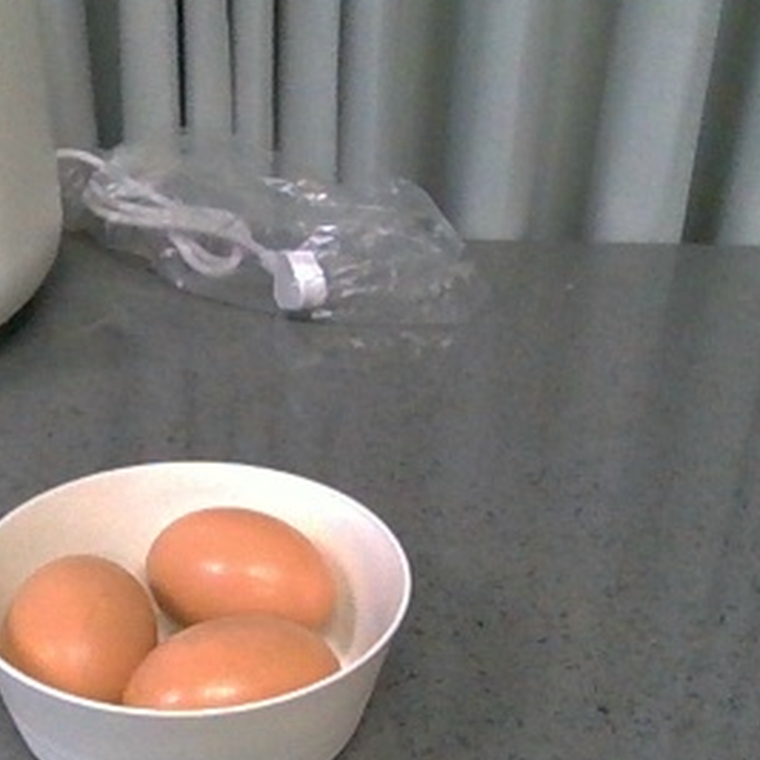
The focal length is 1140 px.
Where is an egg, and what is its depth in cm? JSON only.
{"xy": [78, 632], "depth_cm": 29.2}
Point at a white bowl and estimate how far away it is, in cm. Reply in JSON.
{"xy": [244, 755], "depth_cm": 27.0}
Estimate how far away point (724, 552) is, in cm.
39.9
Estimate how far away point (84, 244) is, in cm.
69.9
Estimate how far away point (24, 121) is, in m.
0.517
